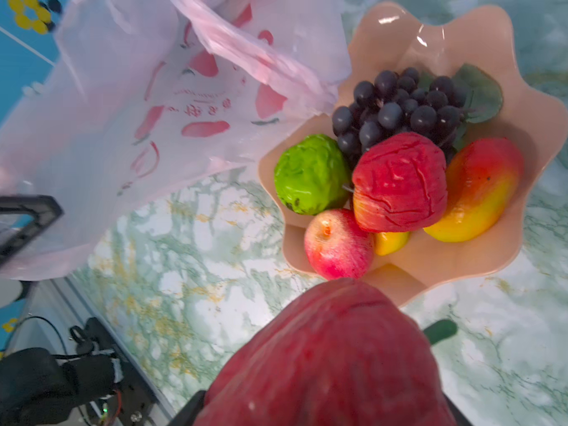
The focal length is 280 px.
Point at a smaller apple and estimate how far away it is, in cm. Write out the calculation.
Position in the image: (339, 245)
Edge pixels: (304, 246), (374, 241)
Apparent size = √((374 - 304)² + (246 - 241)²) = 70 px
True size ≈ 5.8 cm
Distance = focal length · true size / apparent size = 280 · 5.8 / 70 = 23.2 cm
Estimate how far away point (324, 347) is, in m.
0.062
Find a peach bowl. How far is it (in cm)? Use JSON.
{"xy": [531, 130], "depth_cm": 21.0}
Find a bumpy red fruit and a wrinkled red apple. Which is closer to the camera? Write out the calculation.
Bumpy red fruit: pixel (322, 381), depth ≈ 6.0 cm
Wrinkled red apple: pixel (400, 182), depth ≈ 18.2 cm
Depths: 6.0 < 18.2
Closer to the camera: bumpy red fruit
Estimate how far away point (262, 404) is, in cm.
6.2
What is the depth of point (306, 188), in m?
0.241
